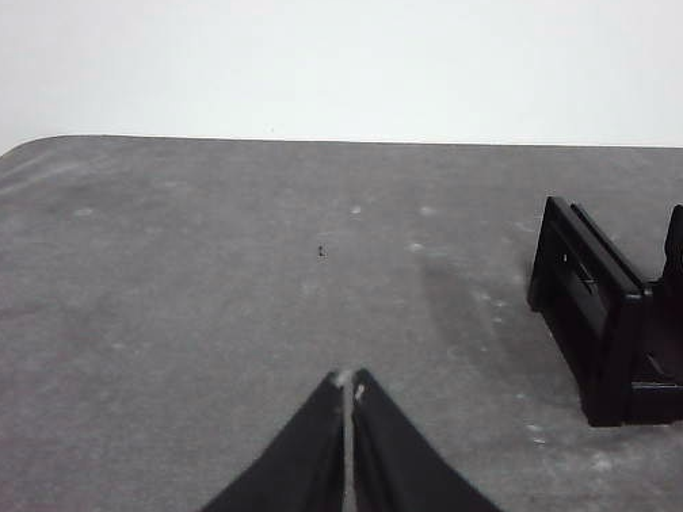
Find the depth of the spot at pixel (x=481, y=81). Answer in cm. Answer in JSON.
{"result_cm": 69.5}
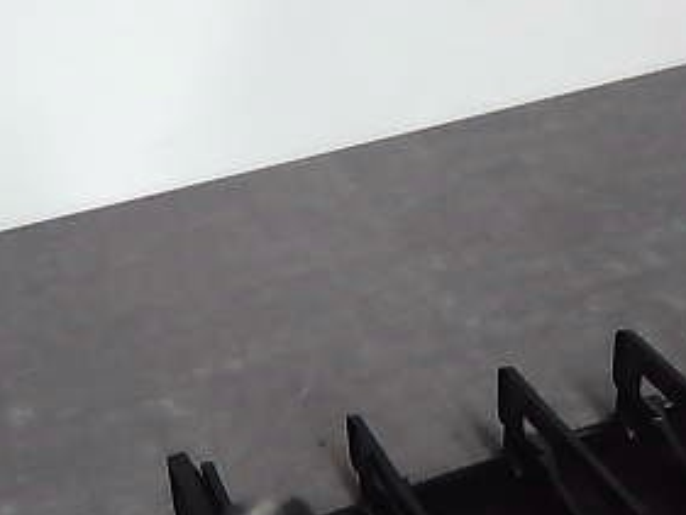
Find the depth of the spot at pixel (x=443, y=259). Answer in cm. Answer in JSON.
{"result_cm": 69.7}
